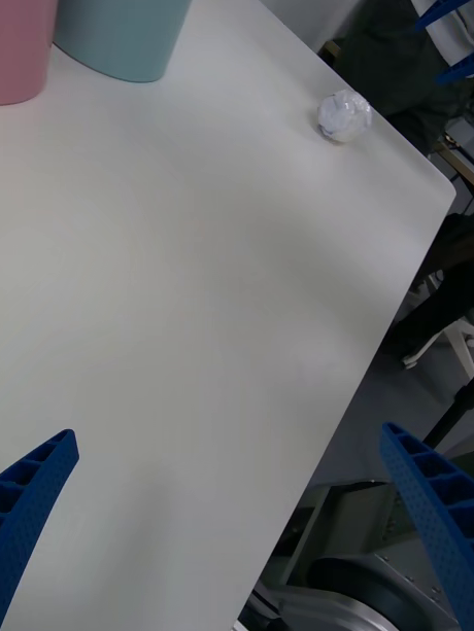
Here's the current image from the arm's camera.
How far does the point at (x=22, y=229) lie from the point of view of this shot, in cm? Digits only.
27.5
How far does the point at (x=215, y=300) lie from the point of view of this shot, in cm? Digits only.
33.3
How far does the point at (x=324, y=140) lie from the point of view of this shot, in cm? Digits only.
60.1
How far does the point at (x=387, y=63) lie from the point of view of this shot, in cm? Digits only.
102.6
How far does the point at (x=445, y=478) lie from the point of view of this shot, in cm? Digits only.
12.1
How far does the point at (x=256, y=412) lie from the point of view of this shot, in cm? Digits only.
29.8
